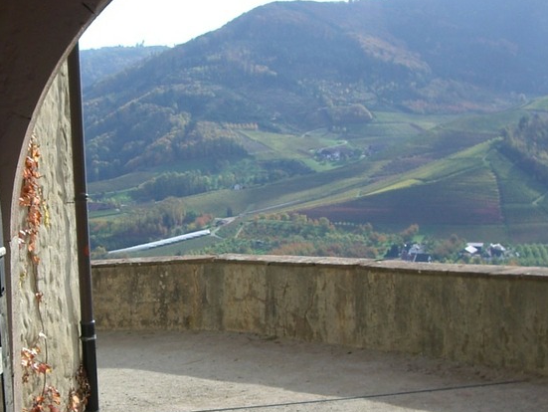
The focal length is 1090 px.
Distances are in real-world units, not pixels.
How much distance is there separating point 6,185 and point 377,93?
42240 millimetres

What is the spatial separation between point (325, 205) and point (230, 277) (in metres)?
19.4

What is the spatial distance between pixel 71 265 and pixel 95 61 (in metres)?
64.4

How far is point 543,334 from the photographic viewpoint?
8764 millimetres

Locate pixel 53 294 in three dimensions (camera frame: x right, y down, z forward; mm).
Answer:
(-1268, 505, 6190)

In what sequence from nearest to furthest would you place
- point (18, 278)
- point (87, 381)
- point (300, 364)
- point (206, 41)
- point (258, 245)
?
point (18, 278), point (87, 381), point (300, 364), point (258, 245), point (206, 41)

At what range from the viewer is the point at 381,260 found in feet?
34.0

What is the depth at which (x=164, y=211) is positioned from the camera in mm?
29143

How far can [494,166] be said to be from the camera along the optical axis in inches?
1230

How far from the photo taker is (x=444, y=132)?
127ft

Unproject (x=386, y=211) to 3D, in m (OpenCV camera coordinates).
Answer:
(2.95, 0.16, 29.27)

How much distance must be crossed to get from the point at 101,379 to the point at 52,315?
3349mm

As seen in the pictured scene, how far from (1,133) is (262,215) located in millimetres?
24430

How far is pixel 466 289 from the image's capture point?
923 cm

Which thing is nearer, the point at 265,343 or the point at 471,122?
the point at 265,343

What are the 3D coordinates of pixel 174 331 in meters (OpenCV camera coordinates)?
(-1.06, 1.34, 11.55)

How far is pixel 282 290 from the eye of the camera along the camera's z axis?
10.8 m

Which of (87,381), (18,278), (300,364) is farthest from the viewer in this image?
(300,364)

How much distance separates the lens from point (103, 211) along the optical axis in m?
31.0

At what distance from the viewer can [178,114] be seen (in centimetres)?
3980

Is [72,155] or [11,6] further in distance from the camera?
[72,155]

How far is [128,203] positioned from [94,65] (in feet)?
123

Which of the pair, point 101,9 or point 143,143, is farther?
point 143,143
